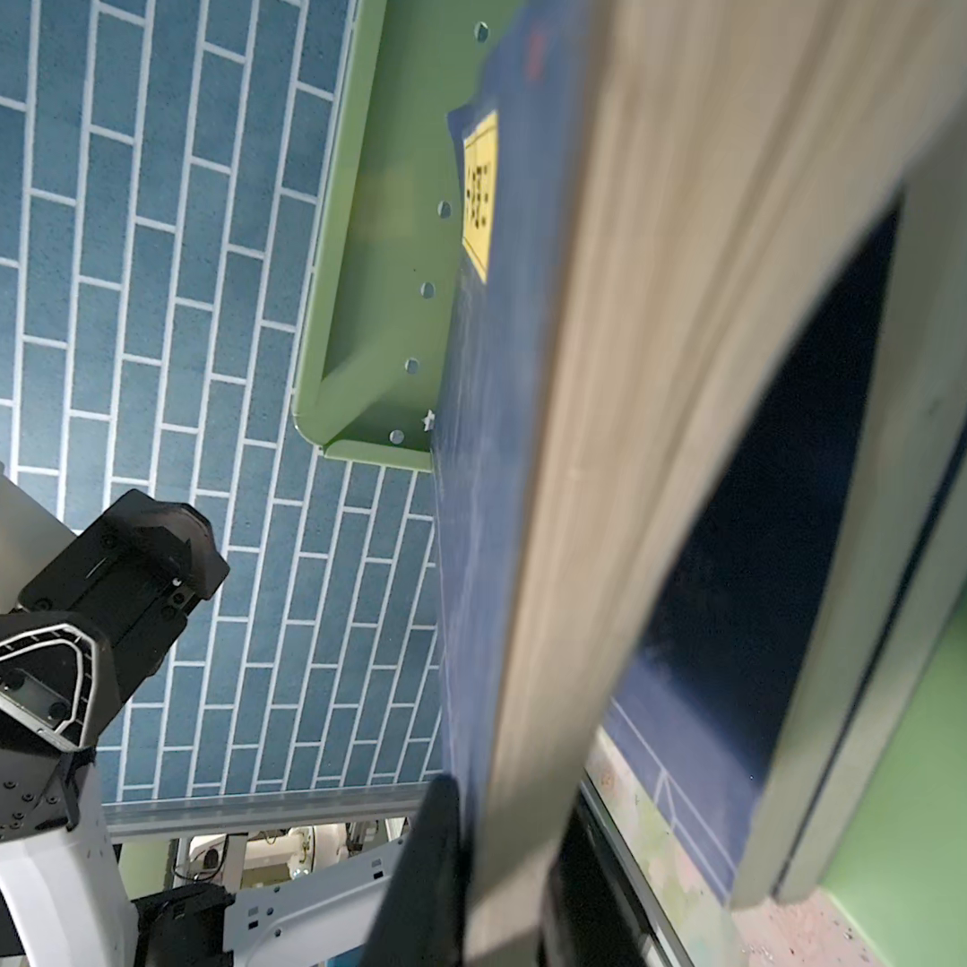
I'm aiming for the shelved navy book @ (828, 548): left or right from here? Right
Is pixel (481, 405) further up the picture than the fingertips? Yes
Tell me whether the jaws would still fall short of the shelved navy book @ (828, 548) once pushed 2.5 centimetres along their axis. No
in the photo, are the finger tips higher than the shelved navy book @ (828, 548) No
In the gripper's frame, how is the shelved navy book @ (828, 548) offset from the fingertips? Right by 5.0 centimetres, up by 3.7 centimetres and forward by 1.0 centimetres
